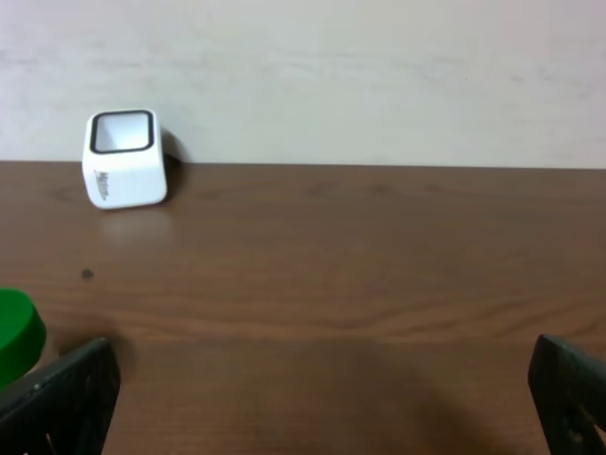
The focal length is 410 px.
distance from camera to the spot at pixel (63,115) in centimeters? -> 59.1
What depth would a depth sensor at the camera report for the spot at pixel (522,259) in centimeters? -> 40.4
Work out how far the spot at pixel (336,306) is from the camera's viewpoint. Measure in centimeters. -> 34.9
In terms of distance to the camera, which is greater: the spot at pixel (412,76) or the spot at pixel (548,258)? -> spot at pixel (412,76)
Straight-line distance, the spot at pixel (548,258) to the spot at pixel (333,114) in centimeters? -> 32.8
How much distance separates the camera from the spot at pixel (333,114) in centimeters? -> 57.6
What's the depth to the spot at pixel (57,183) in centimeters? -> 55.5
